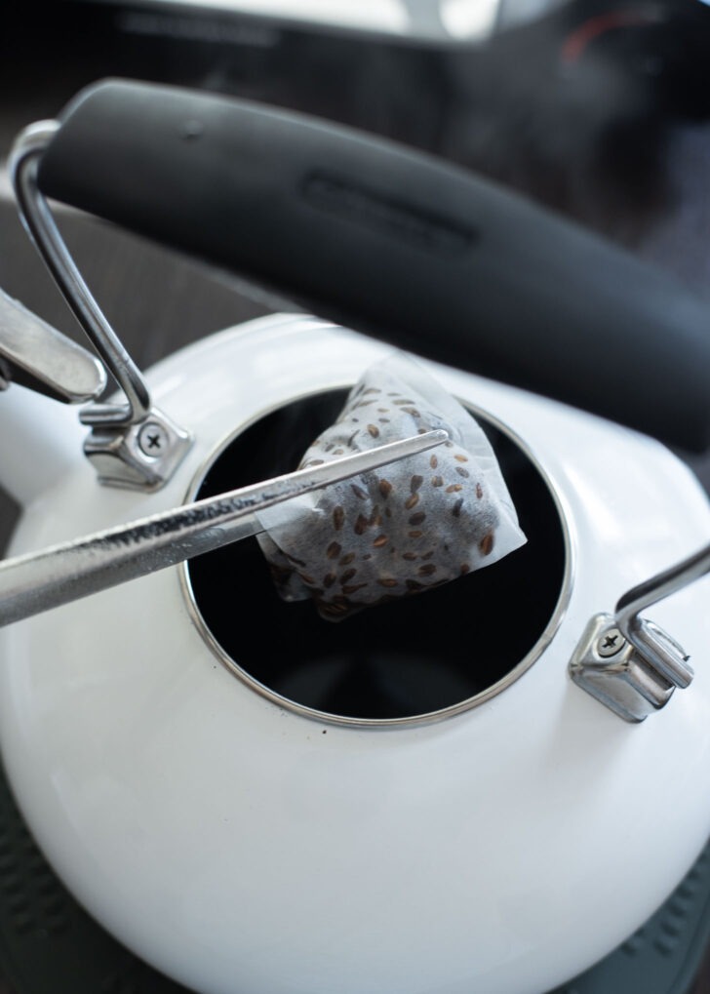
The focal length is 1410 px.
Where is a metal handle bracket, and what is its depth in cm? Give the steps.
Pixel: (113, 425)
Edges: (18, 137), (152, 488)
Apparent size = √((152 - 18)² + (488 - 137)²) = 376 px
Actual size ≈ 8.8 cm
Depth = focal length × actual size / apparent size = 1410 × 8.8 / 376 = 33.0 cm
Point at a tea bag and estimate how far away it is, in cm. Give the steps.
Pixel: (393, 501)
Edges: (301, 598), (472, 417)
Apparent size = √((472 - 301)² + (598 - 417)²) = 249 px
Actual size ≈ 5.7 cm
Depth = focal length × actual size / apparent size = 1410 × 5.7 / 249 = 32.3 cm
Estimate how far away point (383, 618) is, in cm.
34.1
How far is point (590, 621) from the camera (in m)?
0.320
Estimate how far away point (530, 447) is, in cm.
34.2
